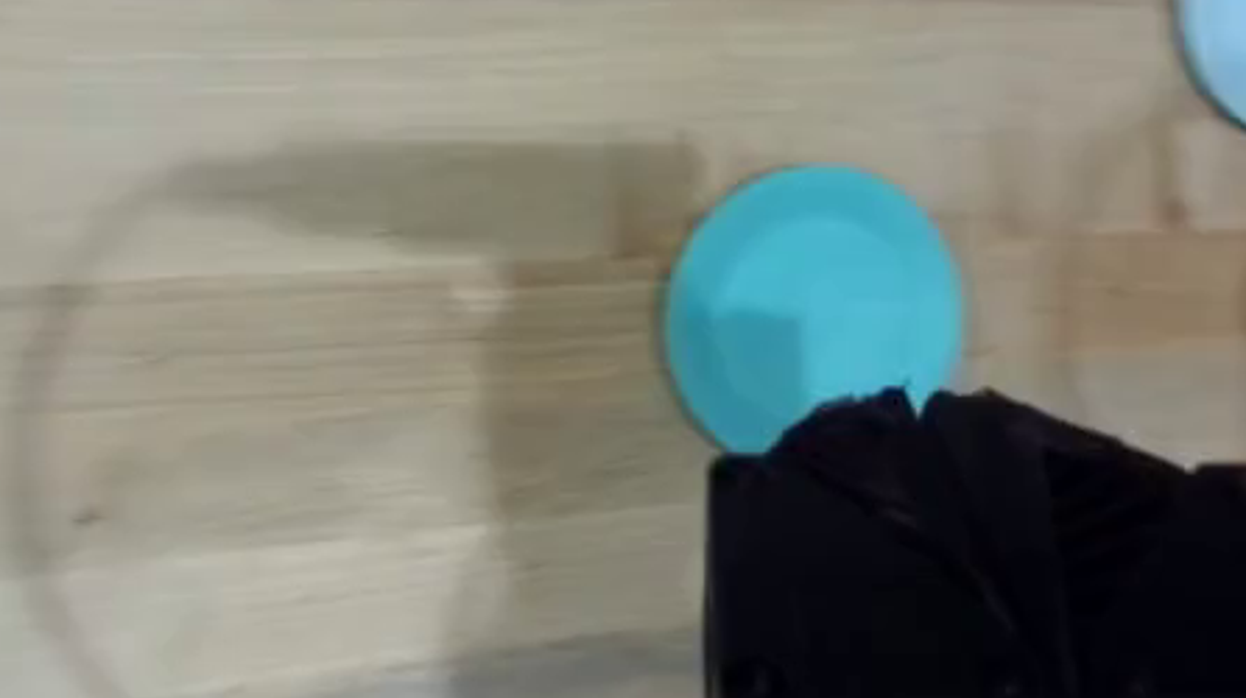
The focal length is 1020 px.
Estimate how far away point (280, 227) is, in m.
0.337
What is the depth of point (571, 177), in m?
0.358
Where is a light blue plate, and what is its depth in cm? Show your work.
Position in the image: (814, 316)
Edge pixels: (665, 343), (951, 256)
Span in pixels = √((951 − 665)² + (343 − 256)²) = 299 px
True span ≈ 11.5 cm
Depth = focal length × true span / span in pixels = 1020 × 11.5 / 299 = 39.2 cm
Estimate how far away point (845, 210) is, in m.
0.377
